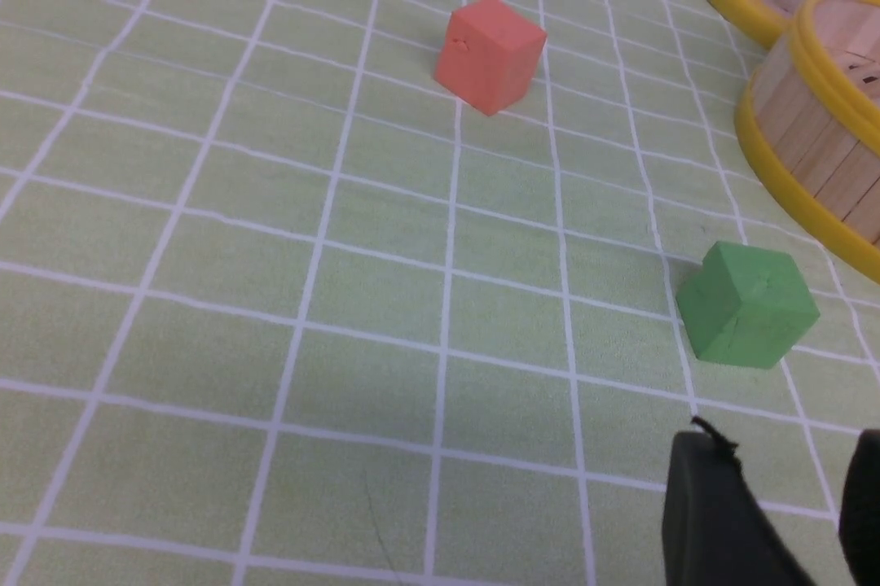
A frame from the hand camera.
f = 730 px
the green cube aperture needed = 6 centimetres
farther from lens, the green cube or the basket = the basket
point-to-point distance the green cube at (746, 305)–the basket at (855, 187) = 13 centimetres
